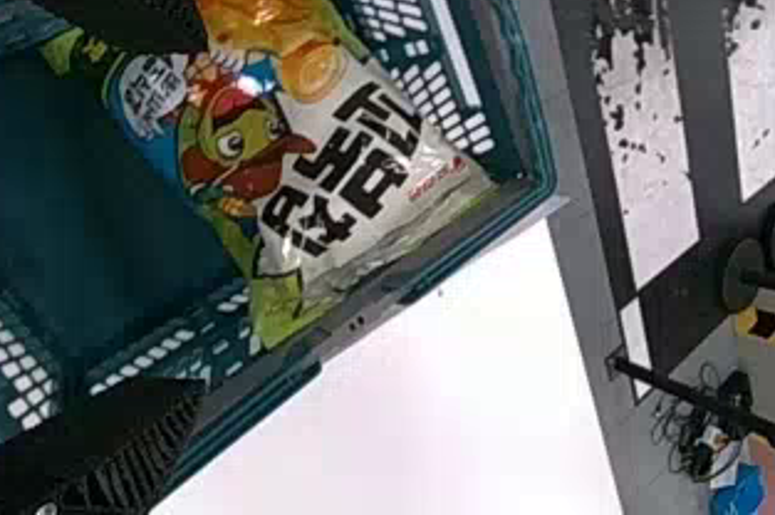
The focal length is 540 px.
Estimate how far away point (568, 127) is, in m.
1.61
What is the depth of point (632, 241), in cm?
186.5
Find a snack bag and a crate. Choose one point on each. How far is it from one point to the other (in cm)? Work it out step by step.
Snack bag: at (273, 125), depth ~ 29.1 cm
Crate: at (107, 298), depth ~ 34.5 cm
Offset across the image ~ 15.9 cm
Depth offset = 34.5 - 29.1 = 5.4 cm
Straight-line distance = sqrt(offset across the image**2 + depth offset**2) = sqrt(15.9**2 + 5.4**2) = 16.8 cm
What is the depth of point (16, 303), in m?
0.32
